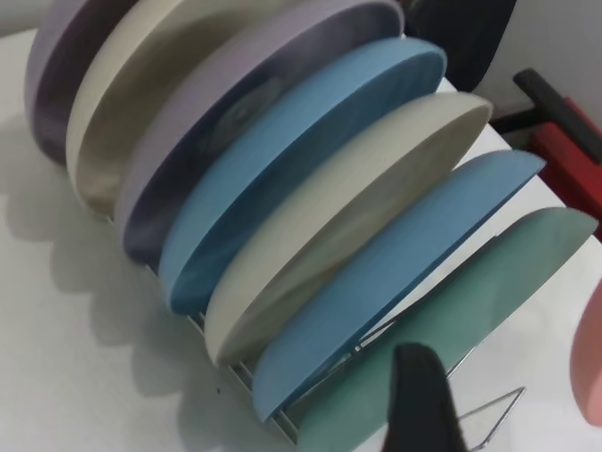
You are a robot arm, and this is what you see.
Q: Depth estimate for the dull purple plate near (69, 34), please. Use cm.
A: The z-distance from the camera to the dull purple plate near (69, 34) is 35.0 cm.
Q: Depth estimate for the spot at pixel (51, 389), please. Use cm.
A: The z-distance from the camera to the spot at pixel (51, 389) is 39.2 cm.
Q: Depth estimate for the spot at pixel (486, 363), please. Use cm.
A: The z-distance from the camera to the spot at pixel (486, 363) is 57.7 cm.
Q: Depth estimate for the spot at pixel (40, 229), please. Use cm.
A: The z-distance from the camera to the spot at pixel (40, 229) is 43.7 cm.
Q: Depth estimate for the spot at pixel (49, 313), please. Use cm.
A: The z-distance from the camera to the spot at pixel (49, 313) is 41.3 cm.
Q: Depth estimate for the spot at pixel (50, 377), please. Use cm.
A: The z-distance from the camera to the spot at pixel (50, 377) is 39.5 cm.
